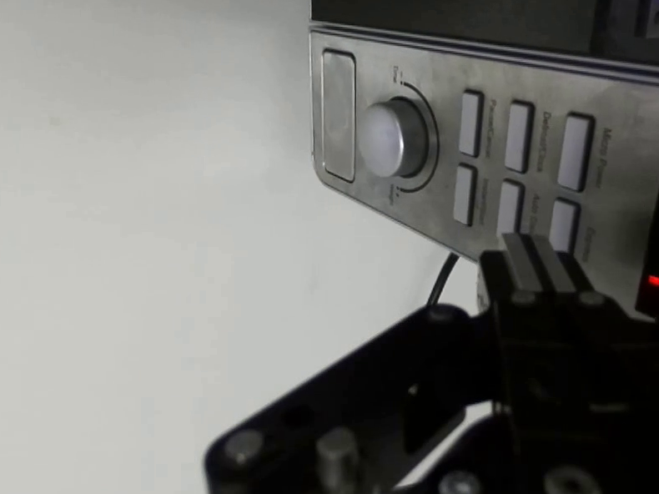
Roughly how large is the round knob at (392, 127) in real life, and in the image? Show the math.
True size: about 3.0 cm
Endpoints: (388, 101), (400, 176)
Apparent size = sqrt((400 - 388)^2 + (176 - 101)^2) = 76 px
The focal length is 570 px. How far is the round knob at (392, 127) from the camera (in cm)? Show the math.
Depth = focal length * true size / apparent size = 570 * 3.0 / 76 = 22.5 cm
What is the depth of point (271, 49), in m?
0.279
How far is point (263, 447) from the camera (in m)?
0.084
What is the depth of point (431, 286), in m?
0.409
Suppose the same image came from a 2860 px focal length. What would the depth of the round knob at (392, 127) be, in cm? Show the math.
Depth = focal length * true size / apparent size = 2860 * 3.0 / 76 = 112.9 cm
